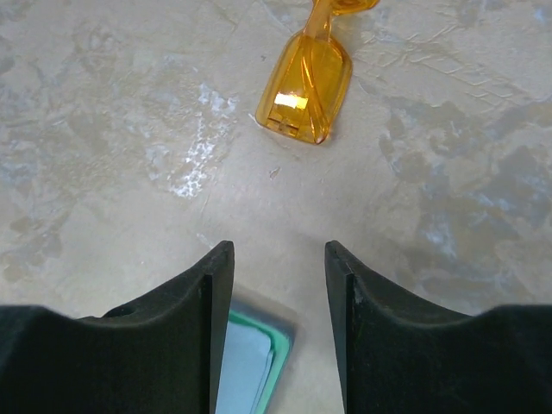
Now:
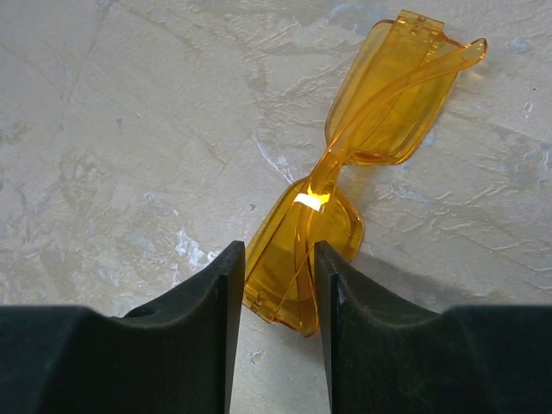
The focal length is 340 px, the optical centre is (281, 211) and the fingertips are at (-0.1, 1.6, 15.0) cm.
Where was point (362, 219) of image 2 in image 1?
[352, 59]
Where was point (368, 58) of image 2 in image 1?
out of view
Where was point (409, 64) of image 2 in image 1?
out of view
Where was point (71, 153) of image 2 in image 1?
[83, 25]
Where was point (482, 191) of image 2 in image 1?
[439, 31]
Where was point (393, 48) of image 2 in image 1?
out of view
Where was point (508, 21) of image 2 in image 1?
out of view
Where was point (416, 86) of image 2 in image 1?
out of view
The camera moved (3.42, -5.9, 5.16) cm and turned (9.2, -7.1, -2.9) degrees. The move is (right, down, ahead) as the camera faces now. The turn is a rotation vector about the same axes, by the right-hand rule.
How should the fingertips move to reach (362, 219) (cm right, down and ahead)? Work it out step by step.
Same point in image 1: (352, 59)
Lens distortion: small
Corrected for the turn = (352, 59) rotated by (-9.2, 7.1, 2.9) degrees = (398, 121)
Parallax in y = 121 - 219 = -98 px
Pixels from centre = 121 - 211 = -90 px
Depth = (focal length * move down - pixels from centre * move ahead) / parallax = (340 * (-5.9) - (-90) * 5.16) / (-98) = (-2006 - (-464.4)) / (-98) = -1541.6 / (-98) = 15.7 cm
Right of the camera = (x - centre x) * depth / focal length = (362 - 281) * 15.7 / 340 = 3.7 cm
Down from the camera = (y - centre y) * depth / focal length = (219 - 211) * 15.7 / 340 = 0.4 cm
Offset = (right, down, depth) - fingertips = (3.7, 0.4, 15.7) - (-0.1, 1.6, 15.0) = (3.8, -1.2, 0.7) cm
Would closing now pinch that exact spot? maybe
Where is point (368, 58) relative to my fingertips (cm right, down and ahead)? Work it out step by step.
Same point in image 1: out of view, so can't triangulate
Depth by eye ~ 15.9 cm
Right of the camera = (x - centre x) * depth / focal length = (368 - 281) * 15.9 / 340 = 4.1 cm
Down from the camera = (y - centre y) * depth / focal length = (58 - 211) * 15.9 / 340 = -7.2 cm
Offset = (right, down, depth) - fingertips = (4.1, -7.2, 15.9) - (-0.1, 1.6, 15.0) = (4.2, -8.8, 0.9) cm
Would closing now pinch that exact spot? no
